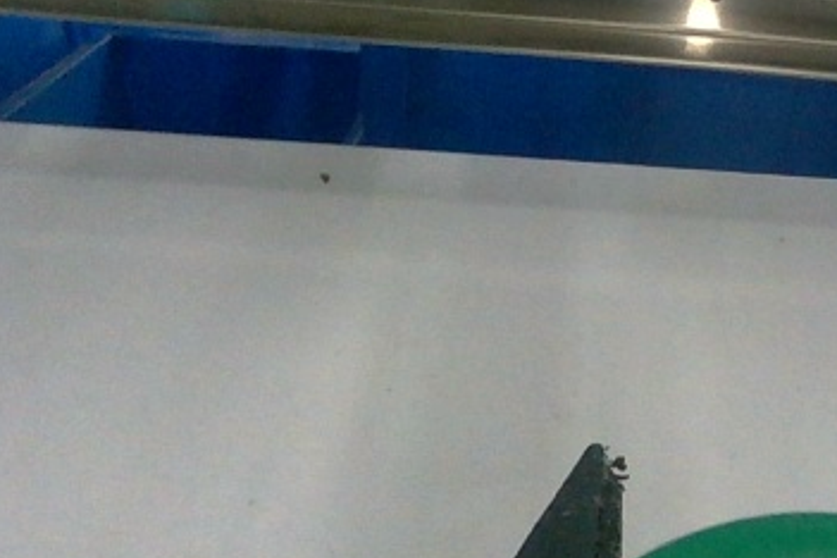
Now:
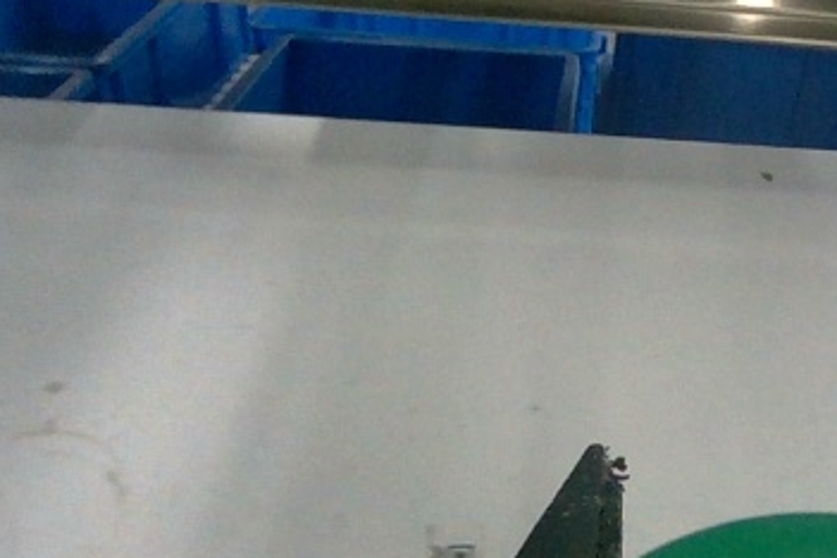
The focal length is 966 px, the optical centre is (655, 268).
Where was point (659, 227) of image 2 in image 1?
[167, 234]
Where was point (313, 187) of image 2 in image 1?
out of view
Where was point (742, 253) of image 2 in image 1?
[246, 264]
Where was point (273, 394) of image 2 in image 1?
out of view
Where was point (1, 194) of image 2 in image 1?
out of view
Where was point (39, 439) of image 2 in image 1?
out of view
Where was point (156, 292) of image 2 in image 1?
out of view
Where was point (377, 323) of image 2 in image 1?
out of view
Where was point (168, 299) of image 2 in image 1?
out of view
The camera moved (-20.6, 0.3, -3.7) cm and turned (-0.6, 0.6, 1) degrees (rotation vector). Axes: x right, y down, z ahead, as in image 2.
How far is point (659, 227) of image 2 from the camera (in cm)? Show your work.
In image 1: (167, 234)
Lens distortion: small
Corrected for the turn = (167, 234) rotated by (0.6, -0.6, -1) degrees = (153, 232)
Shift in x = 153 - 659 = -506 px
Pixels from centre = 153 - 655 = -502 px
Depth = (focal length · move right - pixels from centre · move ahead) / shift = (966 · (-20.6) - (-502) · (-3.7)) / (-506) = (-19899.6 - 1857.4) / (-506) = -21757 / (-506) = 43.0 cm
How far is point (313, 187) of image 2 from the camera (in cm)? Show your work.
In image 1: out of view, so can't triangulate
Estimated depth ≈ 42.7 cm
